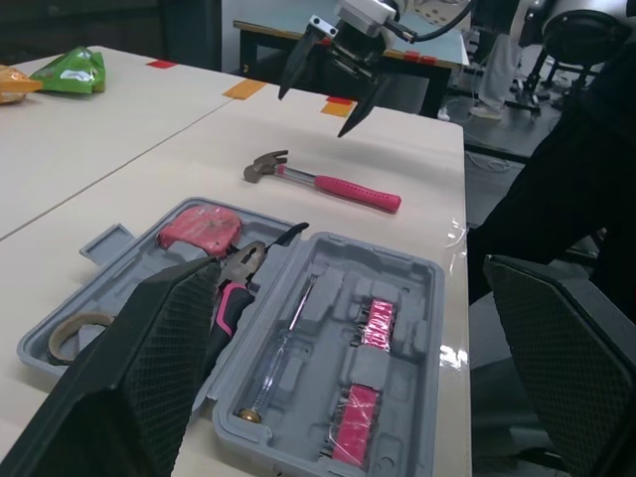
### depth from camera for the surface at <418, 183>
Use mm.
approximately 500 mm

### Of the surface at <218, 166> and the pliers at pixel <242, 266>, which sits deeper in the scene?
the surface at <218, 166>

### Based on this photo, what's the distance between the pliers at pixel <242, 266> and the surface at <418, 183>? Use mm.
approximately 285 mm

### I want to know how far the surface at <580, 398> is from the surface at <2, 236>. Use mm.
approximately 403 mm

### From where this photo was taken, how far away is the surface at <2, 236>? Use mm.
approximately 323 mm

